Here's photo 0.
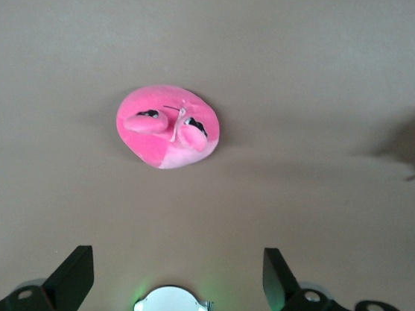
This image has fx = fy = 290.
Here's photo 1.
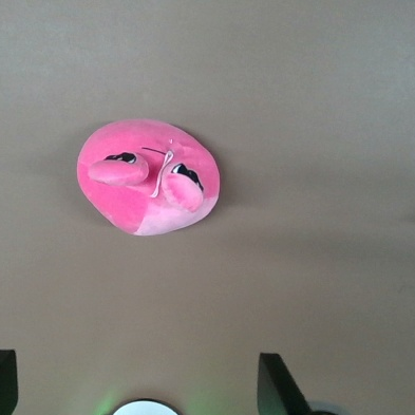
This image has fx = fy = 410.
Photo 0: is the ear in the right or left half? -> left
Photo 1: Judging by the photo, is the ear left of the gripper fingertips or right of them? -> left
